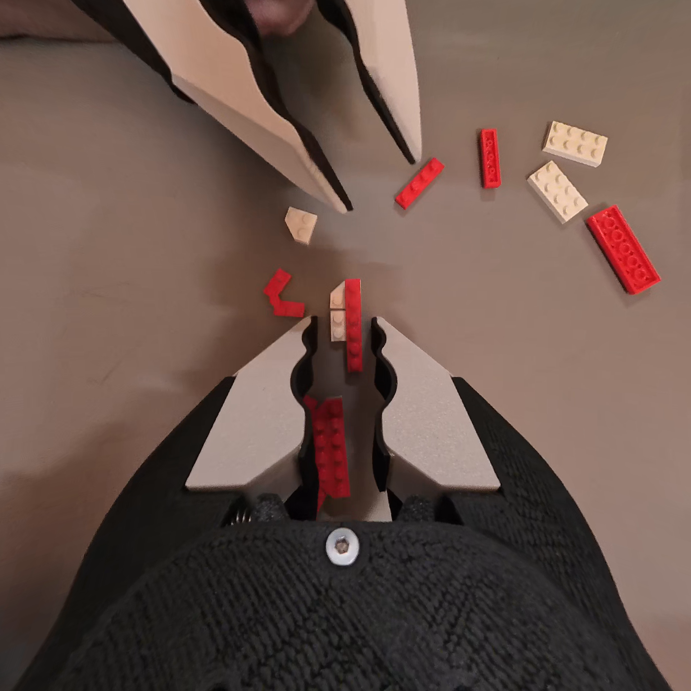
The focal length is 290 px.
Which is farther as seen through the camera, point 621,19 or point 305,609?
point 621,19

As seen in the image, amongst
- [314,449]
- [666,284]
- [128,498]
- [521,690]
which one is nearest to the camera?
[521,690]

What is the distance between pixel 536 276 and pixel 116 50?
10.55 inches

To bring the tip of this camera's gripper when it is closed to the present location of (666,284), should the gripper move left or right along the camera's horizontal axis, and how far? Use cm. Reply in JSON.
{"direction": "right", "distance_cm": 17.9}

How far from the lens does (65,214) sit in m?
0.157

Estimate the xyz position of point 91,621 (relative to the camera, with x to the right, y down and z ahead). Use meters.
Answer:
(-0.040, 0.043, 0.045)

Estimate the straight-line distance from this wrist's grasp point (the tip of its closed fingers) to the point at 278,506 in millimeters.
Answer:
106

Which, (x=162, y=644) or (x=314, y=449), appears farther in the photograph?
(x=314, y=449)

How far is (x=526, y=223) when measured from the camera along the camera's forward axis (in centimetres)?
16.2

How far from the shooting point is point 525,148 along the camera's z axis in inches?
6.49

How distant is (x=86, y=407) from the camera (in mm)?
151

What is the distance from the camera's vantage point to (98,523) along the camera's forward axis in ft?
0.484

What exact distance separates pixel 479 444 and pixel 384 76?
0.099 meters

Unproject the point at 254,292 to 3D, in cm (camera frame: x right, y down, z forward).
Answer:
(-4.9, -2.9, 15.7)

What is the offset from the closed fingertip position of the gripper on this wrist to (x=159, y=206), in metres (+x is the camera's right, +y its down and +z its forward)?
(-0.101, -0.063, 0.006)

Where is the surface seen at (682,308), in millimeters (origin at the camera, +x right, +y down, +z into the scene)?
(187, -21, 160)

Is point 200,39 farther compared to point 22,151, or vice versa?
point 22,151

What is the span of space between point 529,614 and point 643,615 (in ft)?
0.632

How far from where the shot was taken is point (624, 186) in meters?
0.164

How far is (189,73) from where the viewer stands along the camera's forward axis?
0.276ft

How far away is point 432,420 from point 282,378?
4.8 centimetres

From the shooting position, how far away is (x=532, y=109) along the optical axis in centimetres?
16.6

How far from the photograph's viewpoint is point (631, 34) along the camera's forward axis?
170 millimetres

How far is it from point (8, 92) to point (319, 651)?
0.286 m

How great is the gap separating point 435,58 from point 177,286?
0.641 ft

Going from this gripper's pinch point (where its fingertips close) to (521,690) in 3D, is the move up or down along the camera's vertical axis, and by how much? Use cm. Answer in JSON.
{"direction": "down", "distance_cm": 5.7}

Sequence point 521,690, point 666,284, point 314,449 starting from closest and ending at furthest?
point 521,690 < point 314,449 < point 666,284
